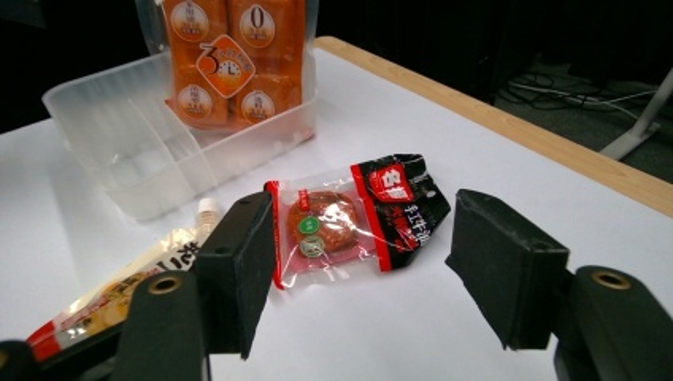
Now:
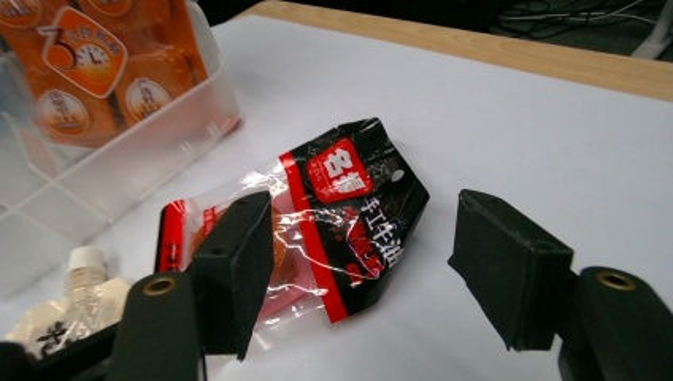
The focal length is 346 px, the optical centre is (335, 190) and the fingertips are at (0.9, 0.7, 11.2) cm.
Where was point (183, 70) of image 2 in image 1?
[287, 91]
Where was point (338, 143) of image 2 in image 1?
[393, 166]
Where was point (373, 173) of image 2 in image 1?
[414, 190]
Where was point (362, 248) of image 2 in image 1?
[405, 232]
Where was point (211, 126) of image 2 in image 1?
[297, 134]
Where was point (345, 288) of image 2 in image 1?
[393, 252]
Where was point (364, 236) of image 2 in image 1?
[406, 225]
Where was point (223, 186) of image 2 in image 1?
[309, 178]
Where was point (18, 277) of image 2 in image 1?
[152, 210]
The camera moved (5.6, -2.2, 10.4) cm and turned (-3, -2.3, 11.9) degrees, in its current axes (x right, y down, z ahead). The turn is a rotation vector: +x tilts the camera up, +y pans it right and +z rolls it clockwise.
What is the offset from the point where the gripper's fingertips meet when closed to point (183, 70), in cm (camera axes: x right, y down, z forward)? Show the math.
In image 1: (287, 91)
Lens distortion: small
With the camera's turn undone = (287, 91) rotated by (3, 2.3, -11.9) degrees = (279, 83)
Parallax in x = 279 - 183 = 96 px
Pixels from centre = 279 - 335 = -56 px
Depth = (focal length * move right - pixels from centre * move ahead) / parallax = (346 * 5.6 - (-56) * 10.4) / 96 = (1937.6 - (-582.4)) / 96 = 2520 / 96 = 26.2 cm
Right of the camera = (x - centre x) * depth / focal length = (183 - 335) * 26.2 / 346 = -11.5 cm
Down from the camera = (y - centre y) * depth / focal length = (70 - 190) * 26.2 / 346 = -9.1 cm
Offset = (right, down, depth) - fingertips = (-11.5, -9.1, 26.2) - (0.9, 0.7, 11.2) = (-12.4, -9.8, 15.0) cm
Would the fingertips close on that exact spot? no
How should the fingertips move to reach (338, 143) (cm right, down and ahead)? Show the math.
In image 1: (393, 166)
Lens distortion: small
With the camera's turn undone = (393, 166) rotated by (3, 2.3, -11.9) degrees = (399, 135)
Parallax in x = 399 - 338 = 61 px
Pixels from centre = 399 - 335 = 64 px
Depth = (focal length * move right - pixels from centre * move ahead) / parallax = (346 * 5.6 - 64 * 10.4) / 61 = (1937.6 - 665.6) / 61 = 1272 / 61 = 20.9 cm
Right of the camera = (x - centre x) * depth / focal length = (338 - 335) * 20.9 / 346 = 0.2 cm
Down from the camera = (y - centre y) * depth / focal length = (143 - 190) * 20.9 / 346 = -2.8 cm
Offset = (right, down, depth) - fingertips = (0.2, -2.8, 20.9) - (0.9, 0.7, 11.2) = (-0.7, -3.5, 9.7) cm
Would the fingertips close on that exact spot? no
